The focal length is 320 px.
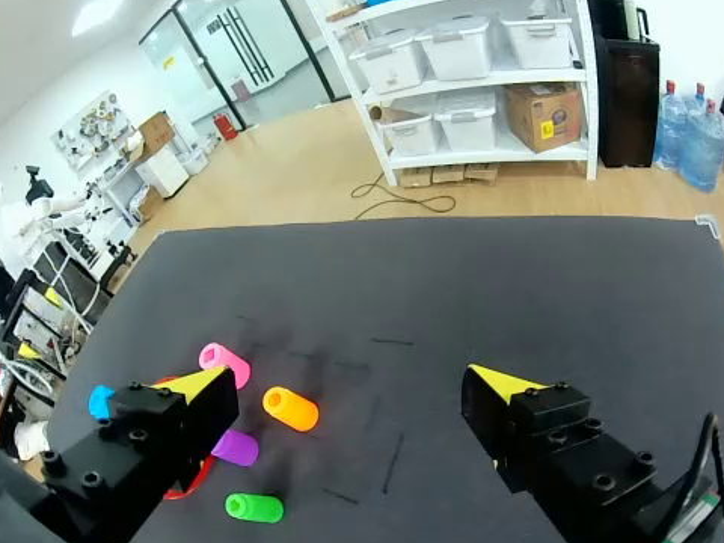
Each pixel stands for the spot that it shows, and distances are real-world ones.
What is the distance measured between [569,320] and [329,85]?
135.00 inches

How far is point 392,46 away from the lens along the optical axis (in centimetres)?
105.3

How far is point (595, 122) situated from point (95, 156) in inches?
168.62

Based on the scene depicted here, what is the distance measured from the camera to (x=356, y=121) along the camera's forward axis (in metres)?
2.510

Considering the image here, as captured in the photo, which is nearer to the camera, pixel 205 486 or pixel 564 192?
pixel 205 486

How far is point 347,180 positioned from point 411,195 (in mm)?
496

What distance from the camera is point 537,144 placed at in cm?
117.8

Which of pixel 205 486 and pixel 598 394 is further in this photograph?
pixel 205 486

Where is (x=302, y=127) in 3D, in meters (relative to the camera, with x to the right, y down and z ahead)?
(-0.593, -1.428, 2.906)

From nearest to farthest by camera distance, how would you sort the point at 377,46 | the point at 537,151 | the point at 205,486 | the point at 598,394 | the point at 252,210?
the point at 598,394
the point at 205,486
the point at 377,46
the point at 537,151
the point at 252,210

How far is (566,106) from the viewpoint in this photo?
102.9 cm

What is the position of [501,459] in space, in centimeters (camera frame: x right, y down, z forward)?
(4.0, 5.5, 7.4)

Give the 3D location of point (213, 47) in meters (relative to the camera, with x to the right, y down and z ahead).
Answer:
(-1.700, -2.538, 2.677)

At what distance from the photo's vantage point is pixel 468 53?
0.974 m

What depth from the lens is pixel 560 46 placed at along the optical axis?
80.9 cm

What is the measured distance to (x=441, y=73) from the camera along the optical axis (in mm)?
1105

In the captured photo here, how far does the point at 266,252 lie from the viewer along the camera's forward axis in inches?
19.47

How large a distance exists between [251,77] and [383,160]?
2.540m

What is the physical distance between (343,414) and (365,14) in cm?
136.7

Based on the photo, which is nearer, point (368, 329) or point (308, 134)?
point (368, 329)

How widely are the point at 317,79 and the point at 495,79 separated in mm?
2518

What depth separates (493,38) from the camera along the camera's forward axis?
3.430 feet

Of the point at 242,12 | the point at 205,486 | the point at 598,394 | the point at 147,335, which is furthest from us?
the point at 242,12
